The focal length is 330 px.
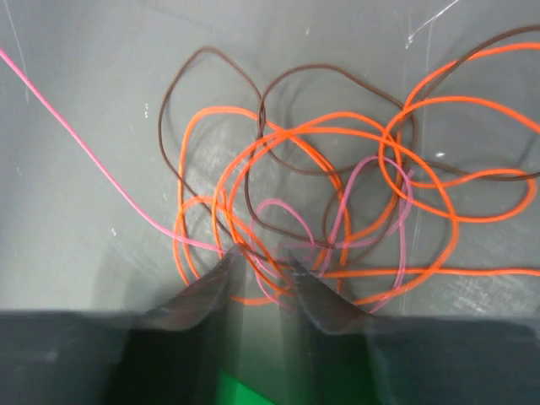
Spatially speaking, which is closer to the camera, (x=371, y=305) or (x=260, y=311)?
(x=371, y=305)

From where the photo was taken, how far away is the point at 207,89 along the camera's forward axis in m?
0.19

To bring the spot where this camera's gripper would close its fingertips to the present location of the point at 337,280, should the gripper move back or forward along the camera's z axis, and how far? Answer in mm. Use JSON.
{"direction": "forward", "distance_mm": 24}

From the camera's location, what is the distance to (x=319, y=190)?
0.17 m

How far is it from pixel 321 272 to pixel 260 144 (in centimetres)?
7.6

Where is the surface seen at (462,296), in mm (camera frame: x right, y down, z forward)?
(90, 42, 152)

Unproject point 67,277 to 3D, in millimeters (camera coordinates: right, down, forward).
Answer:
(-155, 55, 251)

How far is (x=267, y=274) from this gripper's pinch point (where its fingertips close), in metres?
0.04

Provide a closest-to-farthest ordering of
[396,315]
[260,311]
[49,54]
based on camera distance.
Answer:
[396,315] < [260,311] < [49,54]

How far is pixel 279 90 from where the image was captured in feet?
0.57

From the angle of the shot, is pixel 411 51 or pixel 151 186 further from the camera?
pixel 151 186

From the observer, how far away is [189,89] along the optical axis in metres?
0.19

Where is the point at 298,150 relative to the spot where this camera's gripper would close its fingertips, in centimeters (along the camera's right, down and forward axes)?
(1.9, -4.9, 2.5)

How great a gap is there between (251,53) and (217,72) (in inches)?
0.88

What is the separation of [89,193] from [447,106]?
0.23 meters

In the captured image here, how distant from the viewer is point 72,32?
0.22 m

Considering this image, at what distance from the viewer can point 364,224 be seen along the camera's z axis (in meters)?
0.17

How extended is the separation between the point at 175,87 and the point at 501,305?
0.671ft

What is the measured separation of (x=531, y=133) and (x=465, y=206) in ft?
0.13

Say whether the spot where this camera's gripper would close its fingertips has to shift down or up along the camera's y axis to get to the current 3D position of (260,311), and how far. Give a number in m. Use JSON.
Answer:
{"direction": "down", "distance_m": 0.042}

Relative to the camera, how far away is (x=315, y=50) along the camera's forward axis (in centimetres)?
16.5

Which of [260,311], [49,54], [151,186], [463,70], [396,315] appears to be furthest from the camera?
[49,54]

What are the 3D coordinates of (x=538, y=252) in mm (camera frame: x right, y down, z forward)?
(115, 20, 139)

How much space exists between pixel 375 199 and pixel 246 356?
12.0 centimetres

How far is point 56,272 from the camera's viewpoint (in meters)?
0.26

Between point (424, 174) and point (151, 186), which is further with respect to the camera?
point (151, 186)

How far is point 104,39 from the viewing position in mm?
214
